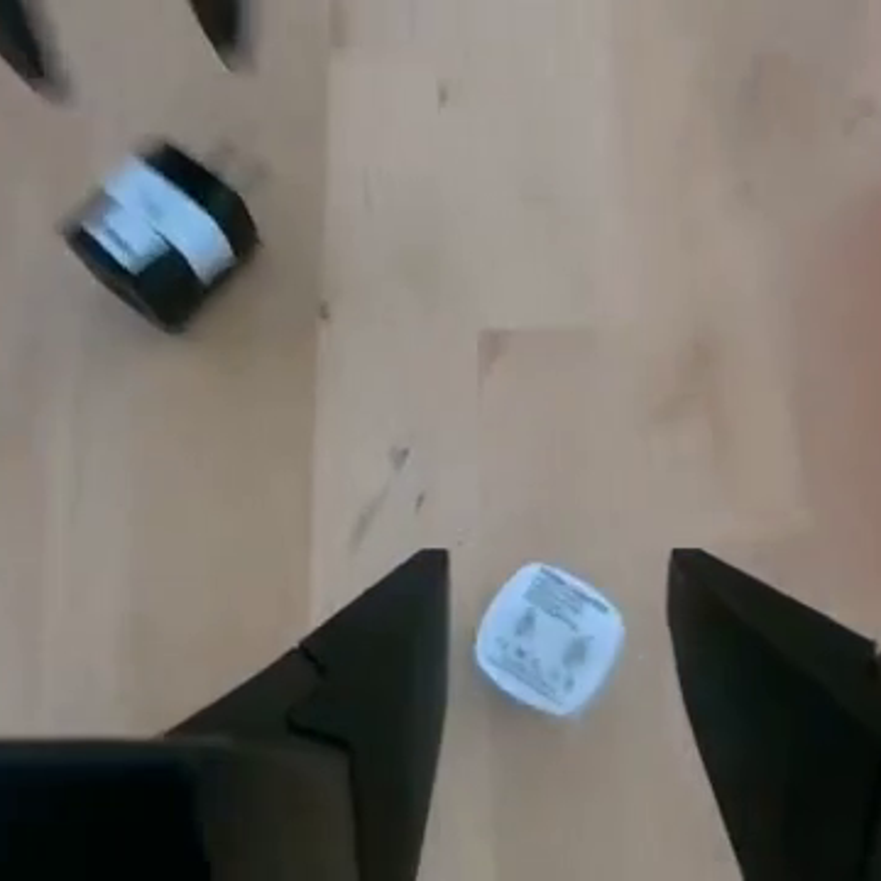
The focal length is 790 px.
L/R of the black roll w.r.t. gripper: Left.
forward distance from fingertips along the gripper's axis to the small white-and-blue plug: 5.3 cm.
